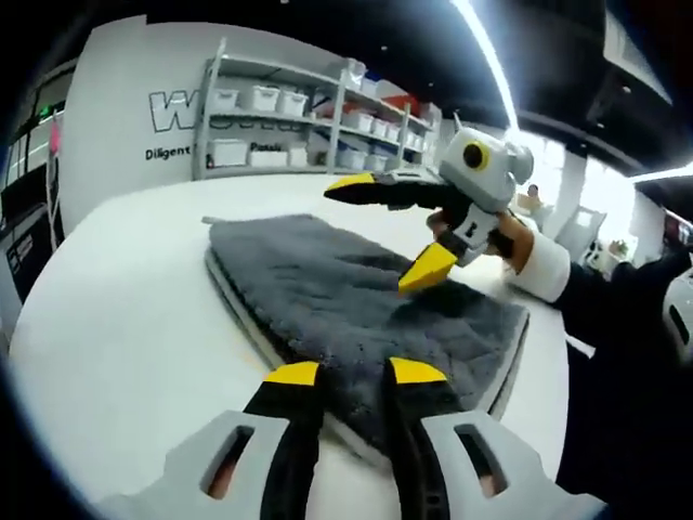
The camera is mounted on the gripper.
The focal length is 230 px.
relative depth the spot at 482,105 wrt the spot at 391,368: 337.7 cm
camera depth of the spot at 248,298: 16.3 cm
more remote of the spot at 224,283 and the spot at 205,413: the spot at 224,283
the spot at 180,127 range from camera: 162.4 cm
lens-to-spot at 238,158 distance: 202.1 cm
